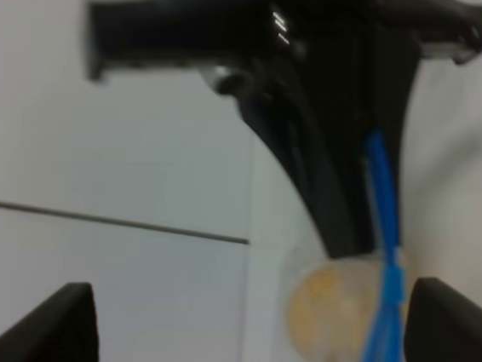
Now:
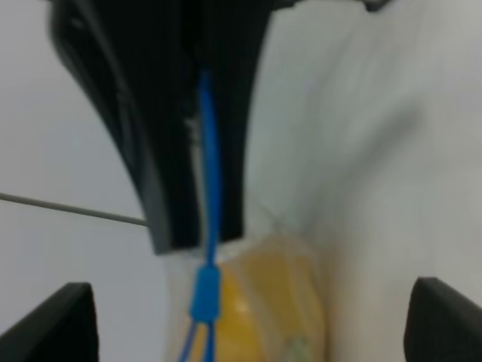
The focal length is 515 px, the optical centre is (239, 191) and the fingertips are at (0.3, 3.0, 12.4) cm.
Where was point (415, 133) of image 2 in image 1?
[481, 154]
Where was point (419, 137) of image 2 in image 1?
out of view
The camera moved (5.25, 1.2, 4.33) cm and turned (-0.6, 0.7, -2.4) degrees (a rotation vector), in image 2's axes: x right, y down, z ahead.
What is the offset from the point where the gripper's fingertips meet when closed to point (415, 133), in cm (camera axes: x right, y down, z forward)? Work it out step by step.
Same point in image 1: (481, 154)
Lens distortion: small
Without the rotation = (481, 154) rotated by (0.6, -0.7, 2.4) degrees = (475, 159)
Shift in x = 475 - 415 = 60 px
Pixels from centre = 475 - 239 = 236 px
Depth = (focal length * move right - pixels from centre * move ahead) / shift = (515 * 5.25 - 236 * 4.33) / 60 = (2703.75 - 1021.88) / 60 = 1681.87 / 60 = 28.0 cm
Right of the camera ≈ 9.4 cm
Down from the camera ≈ -3.1 cm
From the fingertips = (right, down, depth) - fingertips = (9.4, -3.1, 28.0) - (0.3, 3.0, 12.4) = (9.1, -6.1, 15.6) cm
Between the fingers? no
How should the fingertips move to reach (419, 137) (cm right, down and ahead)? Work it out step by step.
Same point in image 1: out of view, so can't triangulate
Depth by eye ≈ 28.4 cm
Right of the camera = (x - centre x) * depth / focal length = (419 - 239) * 28.4 / 515 = 9.9 cm
Down from the camera = (y - centre y) * depth / focal length = (137 - 191) * 28.4 / 515 = -3.0 cm
From the fingertips = (right, down, depth) - fingertips = (9.9, -3.0, 28.4) - (0.3, 3.0, 12.4) = (9.6, -6.0, 16.0) cm
Between the fingers? no
